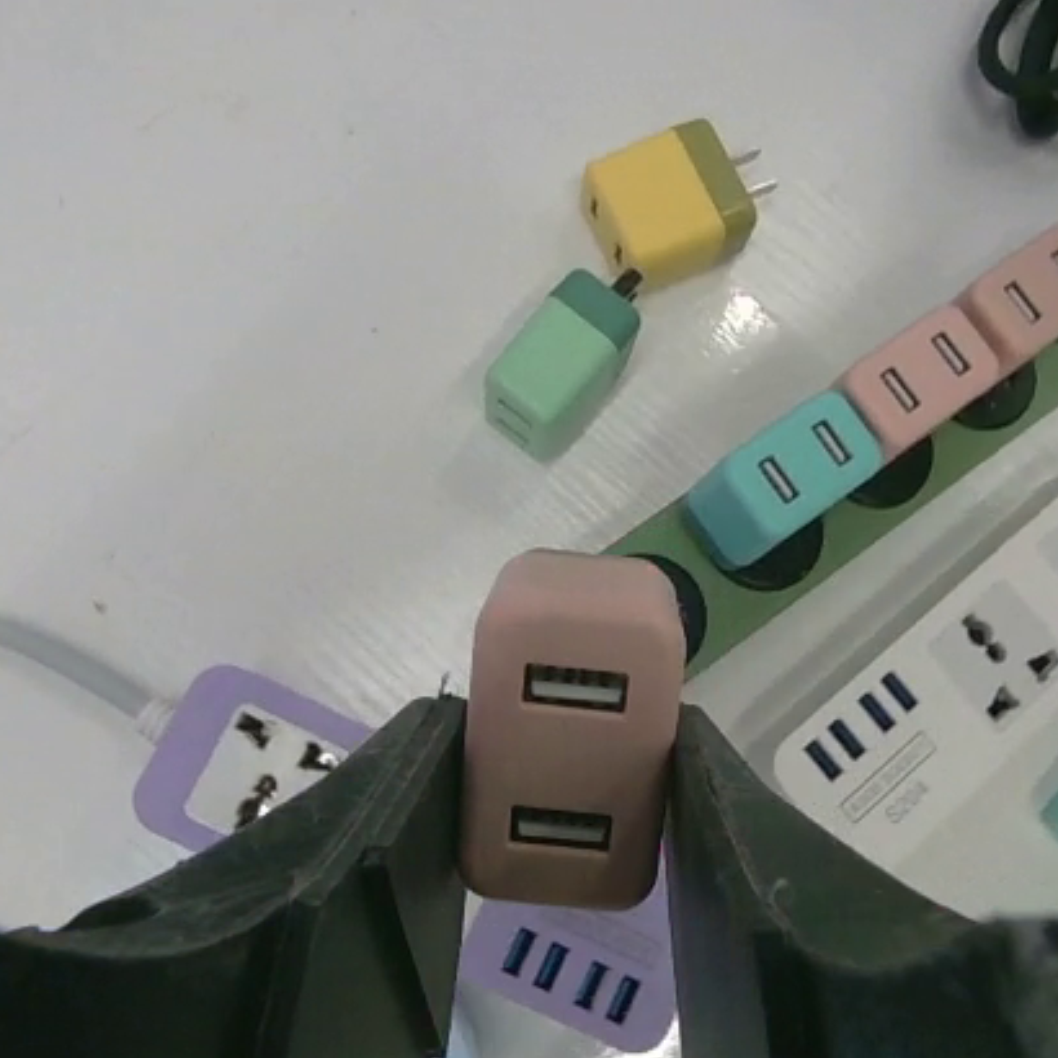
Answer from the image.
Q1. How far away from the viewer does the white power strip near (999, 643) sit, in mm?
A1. Roughly 303 millimetres.

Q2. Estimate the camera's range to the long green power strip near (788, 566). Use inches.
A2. Roughly 11.8 inches.

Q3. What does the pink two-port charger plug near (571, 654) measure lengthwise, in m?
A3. Roughly 0.044 metres.

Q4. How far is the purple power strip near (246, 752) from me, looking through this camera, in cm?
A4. Roughly 27.1 centimetres.

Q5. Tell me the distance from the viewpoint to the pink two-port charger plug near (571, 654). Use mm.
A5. Roughly 120 millimetres.

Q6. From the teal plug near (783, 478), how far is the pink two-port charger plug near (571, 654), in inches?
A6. Roughly 5.8 inches.

